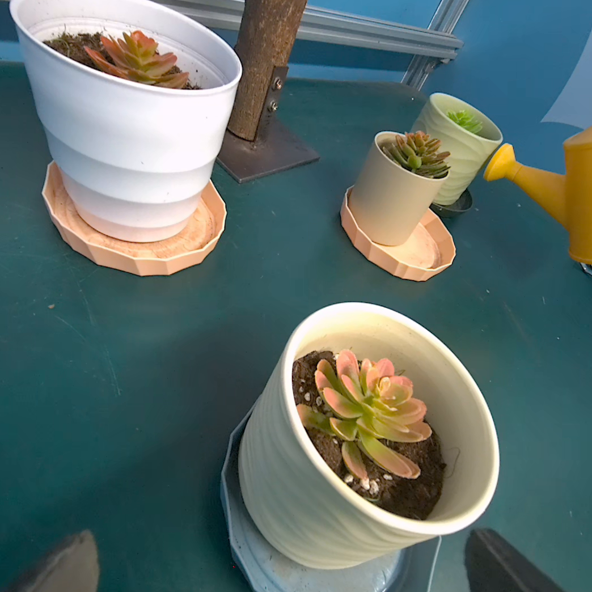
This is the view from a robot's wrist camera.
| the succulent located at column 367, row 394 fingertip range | 89 millimetres |
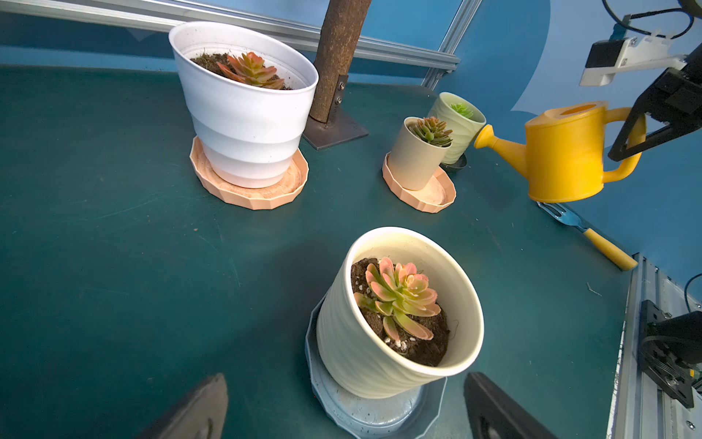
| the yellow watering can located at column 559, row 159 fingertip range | 442 millimetres |
